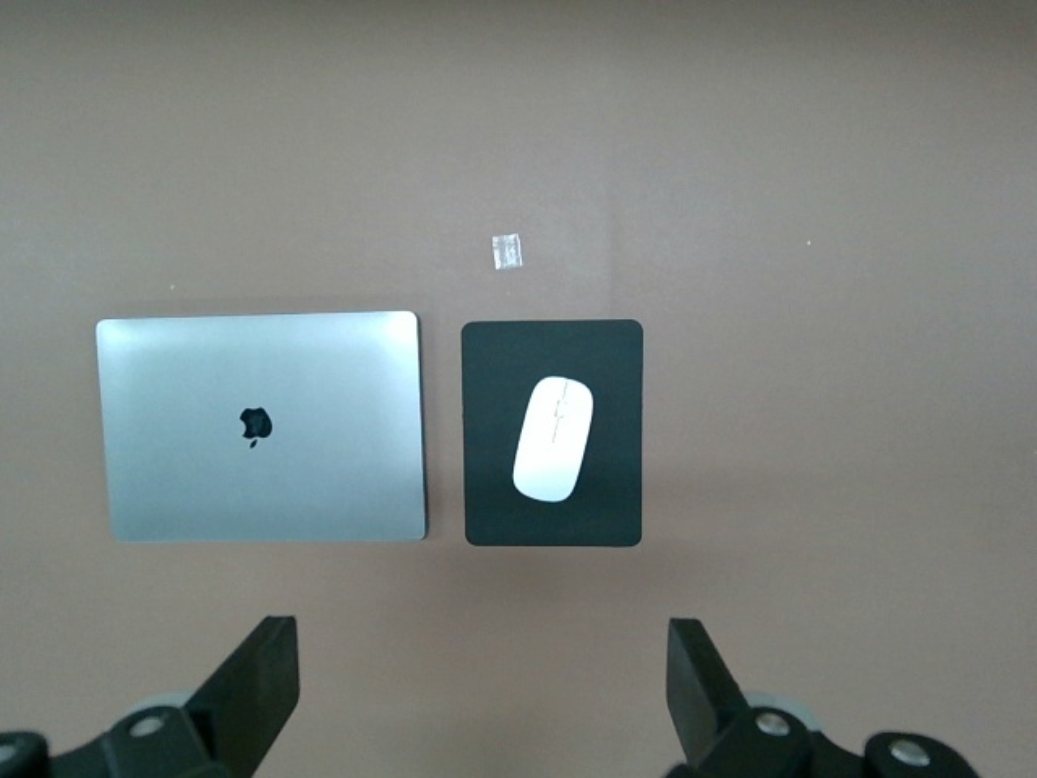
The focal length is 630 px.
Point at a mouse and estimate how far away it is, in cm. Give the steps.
Pixel: (556, 425)
Opposite edges: (539, 500), (567, 378)
Span in the image = √((567 − 539)² + (500 − 378)²) = 125 px
True span ≈ 11.3 cm
Depth = focal length × true span / span in the image = 630 × 11.3 / 125 = 57.0 cm
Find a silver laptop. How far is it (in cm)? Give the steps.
Pixel: (256, 428)
Opposite edges: (103, 433), (422, 424)
Span in the image = √((422 − 103)² + (433 − 424)²) = 319 px
True span ≈ 30.8 cm
Depth = focal length × true span / span in the image = 630 × 30.8 / 319 = 60.8 cm
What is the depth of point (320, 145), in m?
0.56
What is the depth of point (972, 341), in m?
0.54
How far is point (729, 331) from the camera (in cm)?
55.5
